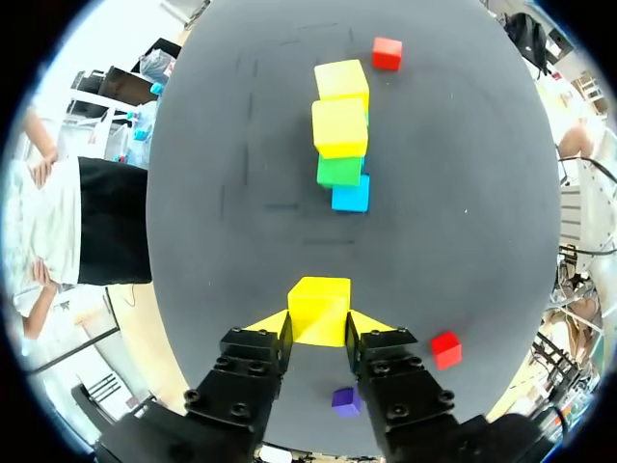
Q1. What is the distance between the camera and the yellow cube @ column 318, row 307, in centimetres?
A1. 10.2 cm

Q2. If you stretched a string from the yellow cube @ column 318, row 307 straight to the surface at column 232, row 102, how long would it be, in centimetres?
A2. 25.9 cm

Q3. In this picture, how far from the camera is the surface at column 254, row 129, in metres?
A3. 0.204 m

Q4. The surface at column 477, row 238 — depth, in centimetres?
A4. 17.2 cm

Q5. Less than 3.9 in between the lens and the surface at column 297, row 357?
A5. no

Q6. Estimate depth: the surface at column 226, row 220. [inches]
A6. 8.8 in

